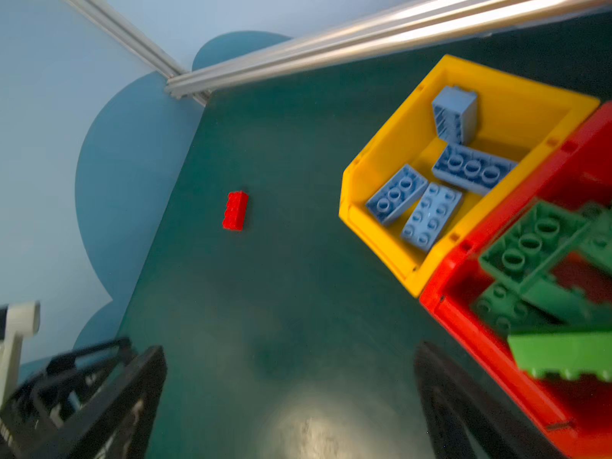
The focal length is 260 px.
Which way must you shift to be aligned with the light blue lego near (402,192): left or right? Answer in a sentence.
Aligning the TCP with the light blue lego near (402,192) requires a shift to the right.
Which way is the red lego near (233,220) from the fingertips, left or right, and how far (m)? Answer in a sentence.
Lining my fingers up with the red lego near (233,220) takes a sideways move of 0.073 m to the left.
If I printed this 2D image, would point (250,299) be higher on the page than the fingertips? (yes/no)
Yes.
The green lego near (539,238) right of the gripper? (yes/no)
yes
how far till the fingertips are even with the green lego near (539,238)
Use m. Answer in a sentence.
The approach-axis offset between the TCP and the green lego near (539,238) is 0.100 m.
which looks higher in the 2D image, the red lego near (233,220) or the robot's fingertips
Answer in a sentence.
In the 2D image, the red lego near (233,220) appears higher than the robot's fingertips.
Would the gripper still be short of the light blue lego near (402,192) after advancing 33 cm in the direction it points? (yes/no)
no
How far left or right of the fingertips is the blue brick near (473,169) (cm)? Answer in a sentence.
The lateral offset of the blue brick near (473,169) from the gripper fingertips is 19.7 cm to the right.
